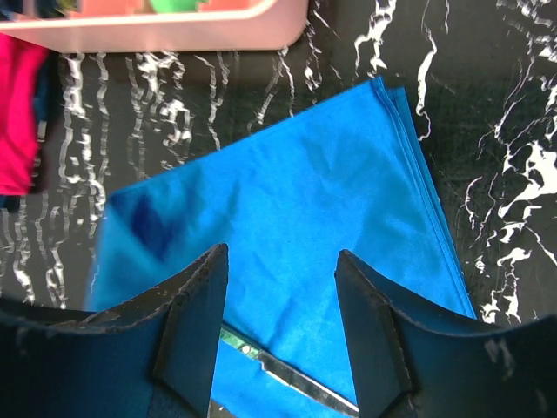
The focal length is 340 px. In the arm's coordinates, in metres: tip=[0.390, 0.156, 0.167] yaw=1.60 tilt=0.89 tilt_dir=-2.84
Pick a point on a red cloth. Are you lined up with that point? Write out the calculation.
Red cloth: pixel (22, 58)
Going straight down, the gripper lands at: (335, 231)
Gap right in the image ≈ -0.320 m
Gap up in the image ≈ 0.178 m
Image right, in the arm's axes = (cos(yaw), sin(yaw)) = (cos(1.60), sin(1.60)) = (-0.029, 1.000)
Image up, in the arm's axes = (-sin(yaw), cos(yaw)) = (-1.000, -0.029)
Move = gap right * image right + gap up * image up = -0.320 * (-0.029, 1.000) + 0.178 * (-1.000, -0.029) = (-0.169, -0.325) m
New position = tip + move = (0.390, 0.156) + (-0.169, -0.325) = (0.221, -0.169) m
Length of the move = sqrt((-0.169)^2 + (-0.325)^2) = 0.366 m
Lined up (within 0.02 m)? 0.366 >= 0.02, so no
